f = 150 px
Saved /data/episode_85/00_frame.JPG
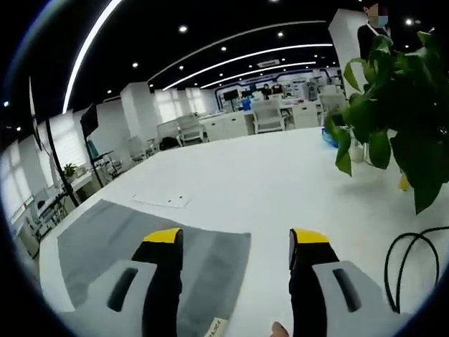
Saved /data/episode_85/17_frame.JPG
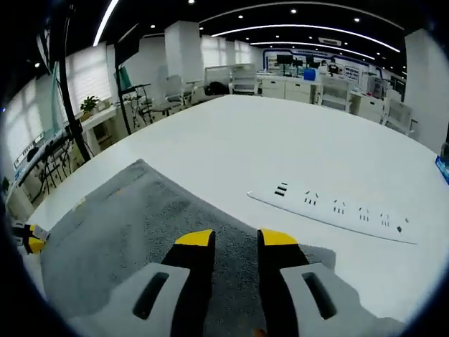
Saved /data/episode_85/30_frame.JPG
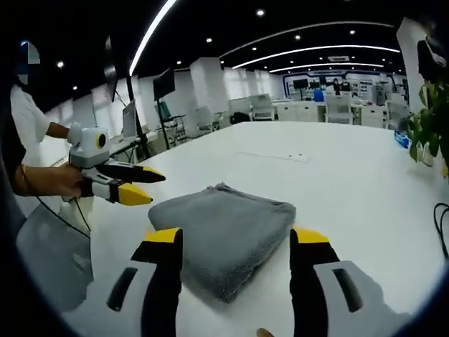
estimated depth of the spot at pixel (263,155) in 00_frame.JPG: 0.517 m
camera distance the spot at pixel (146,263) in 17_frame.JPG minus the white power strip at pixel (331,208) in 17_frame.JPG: -0.031 m
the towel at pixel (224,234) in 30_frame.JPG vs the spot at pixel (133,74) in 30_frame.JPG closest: The towel at pixel (224,234) in 30_frame.JPG
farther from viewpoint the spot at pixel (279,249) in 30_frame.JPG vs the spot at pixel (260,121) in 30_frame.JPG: The spot at pixel (260,121) in 30_frame.JPG
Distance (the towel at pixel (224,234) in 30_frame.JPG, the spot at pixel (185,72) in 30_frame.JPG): 5.902 m
